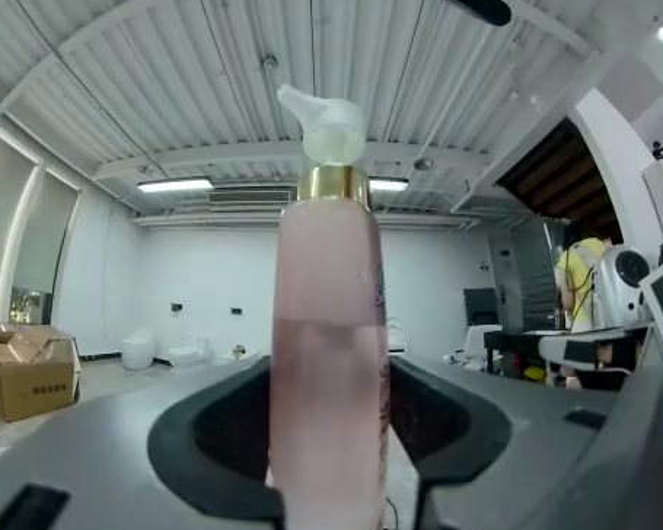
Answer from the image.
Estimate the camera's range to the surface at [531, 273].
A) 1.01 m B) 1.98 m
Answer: B
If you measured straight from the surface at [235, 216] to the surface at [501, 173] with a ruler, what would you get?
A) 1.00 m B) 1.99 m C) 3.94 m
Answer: C
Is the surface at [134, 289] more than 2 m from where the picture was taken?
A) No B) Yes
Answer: B
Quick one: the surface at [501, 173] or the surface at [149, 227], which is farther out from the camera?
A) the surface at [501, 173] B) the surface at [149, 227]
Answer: B
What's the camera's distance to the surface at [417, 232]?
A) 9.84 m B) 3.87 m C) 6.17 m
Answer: B
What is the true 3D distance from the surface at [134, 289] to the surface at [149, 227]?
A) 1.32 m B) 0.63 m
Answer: A
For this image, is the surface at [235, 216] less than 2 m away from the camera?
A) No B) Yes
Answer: A
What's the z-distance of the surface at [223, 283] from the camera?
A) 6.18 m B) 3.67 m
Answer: B
